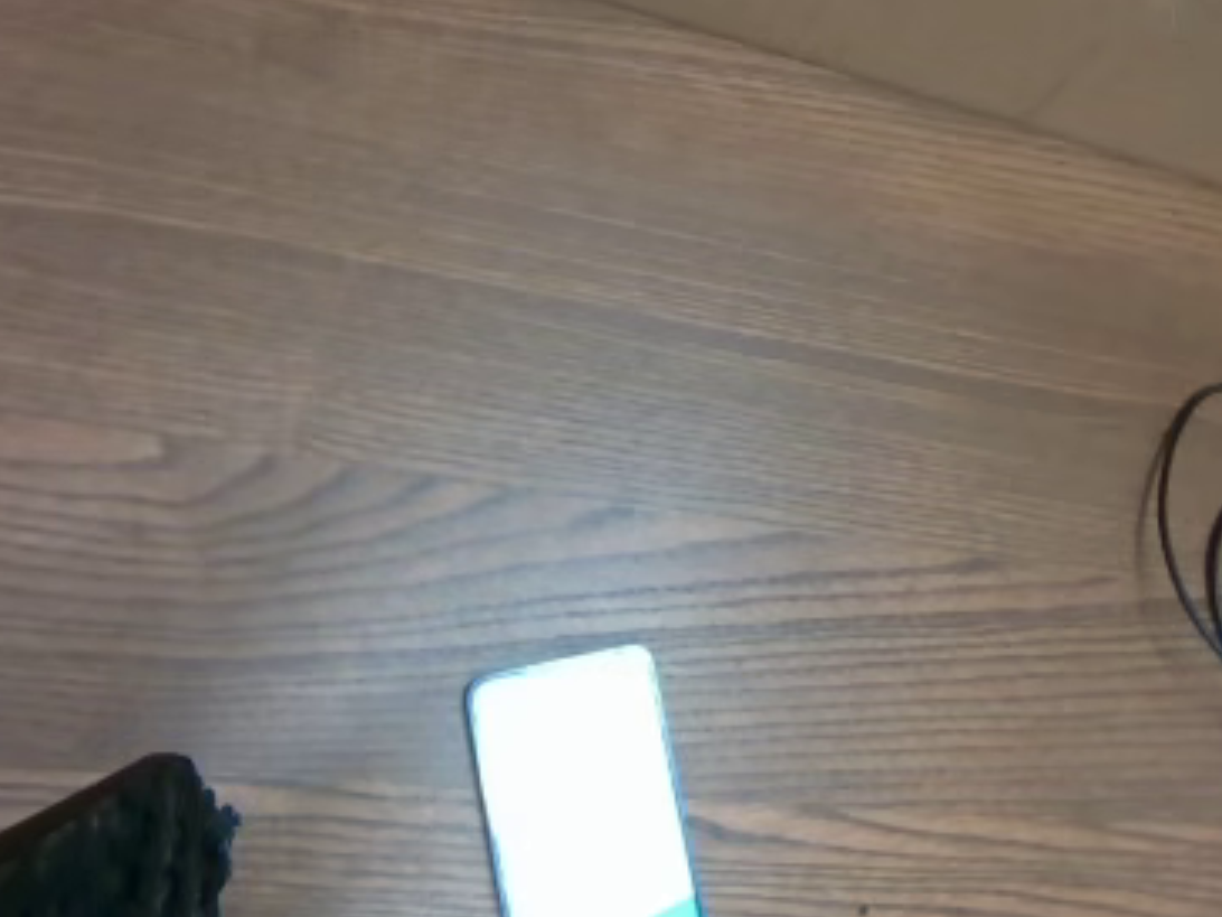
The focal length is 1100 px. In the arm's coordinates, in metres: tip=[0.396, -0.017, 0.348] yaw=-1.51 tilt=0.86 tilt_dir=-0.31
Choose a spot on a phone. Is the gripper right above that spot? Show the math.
Phone: at (575, 757)
Spot straight below the gripper: (372, 792)
Offset right in the picture ≈ 0.074 m
Offset up in the picture ≈ 0.014 m
Picture right, in the arm's axes = (cos(yaw), sin(yaw)) = (cos(-1.51), sin(-1.51)) = (0.061, -0.998)
Picture up, in the arm's axes = (-sin(yaw), cos(yaw)) = (0.998, 0.061)
Move = offset right × picture right + offset up × picture up = 0.074 × (0.061, -0.998) + 0.014 × (0.998, 0.061) = (0.018, -0.073) m
Target = tip + move = (0.396, -0.017) + (0.018, -0.073) = (0.414, -0.090) m
Distance to move = √(0.018² + (-0.073)²) = 0.075 m
Lined up (within 0.02 m)? 0.075 ≥ 0.02, so no
